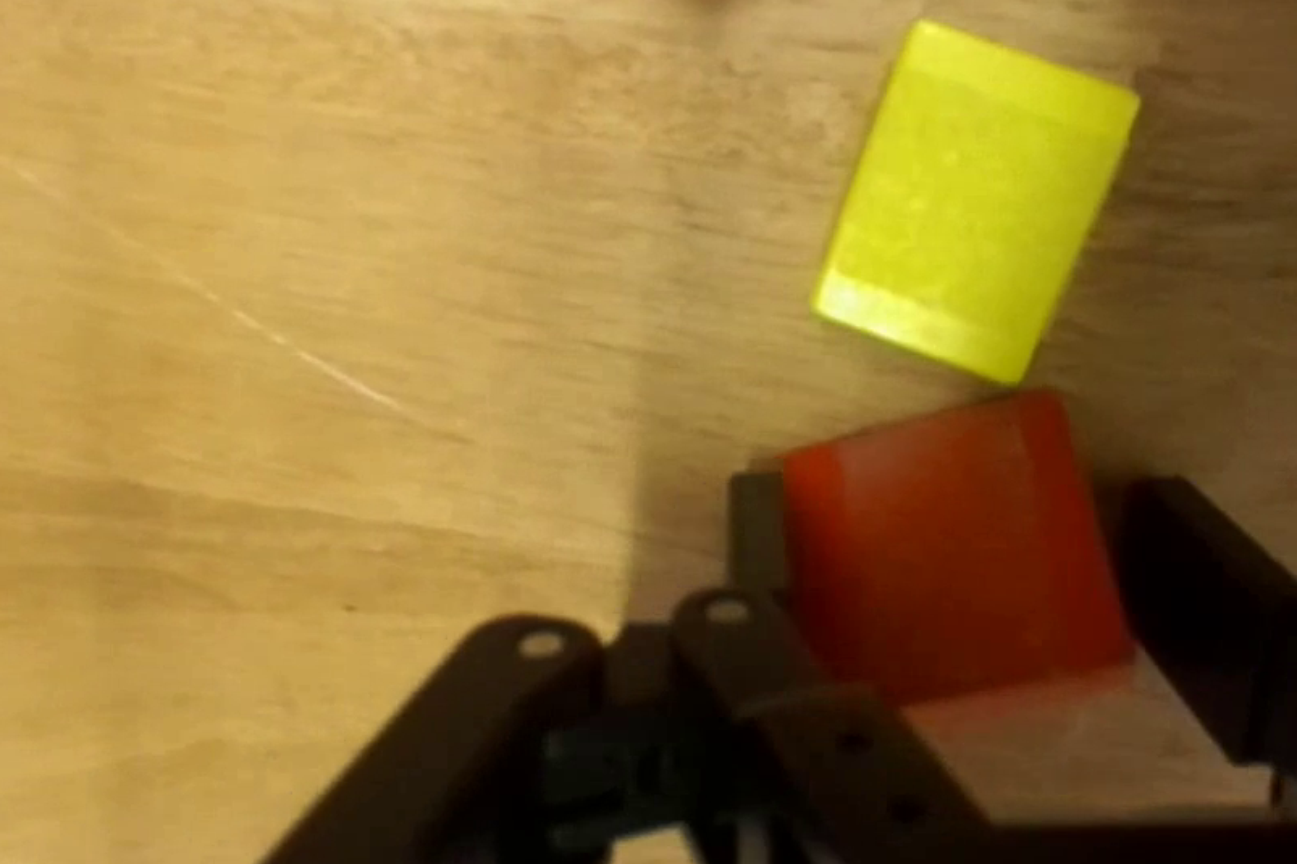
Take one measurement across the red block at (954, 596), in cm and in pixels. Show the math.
Real size ≈ 3.7 cm
Edge pixels: (909, 422), (979, 691)
Size in the image = √((979 - 909)² + (691 - 422)²) = 278 px
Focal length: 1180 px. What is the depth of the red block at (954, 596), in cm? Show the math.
Distance from the camera = focal length × real size / size in the image = 1180 × 3.7 / 278 = 15.7 cm
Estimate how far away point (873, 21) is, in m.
0.155
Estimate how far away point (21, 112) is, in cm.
17.8
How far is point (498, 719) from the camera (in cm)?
10.4
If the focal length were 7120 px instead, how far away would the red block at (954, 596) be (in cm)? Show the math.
Distance from the camera = focal length × real size / size in the image = 7120 × 3.7 / 278 = 94.8 cm
